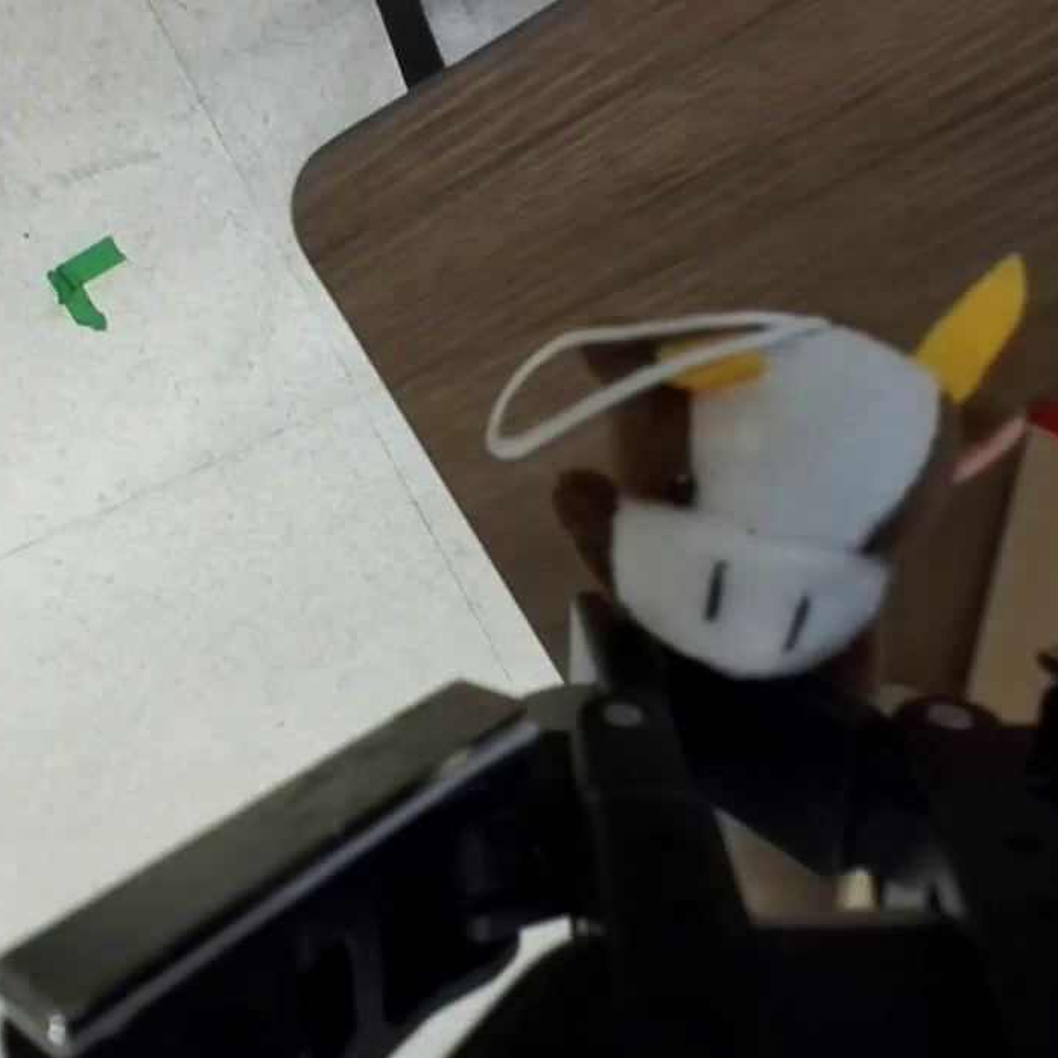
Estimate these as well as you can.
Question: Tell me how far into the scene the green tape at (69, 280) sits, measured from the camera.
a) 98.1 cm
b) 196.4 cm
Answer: a) 98.1 cm

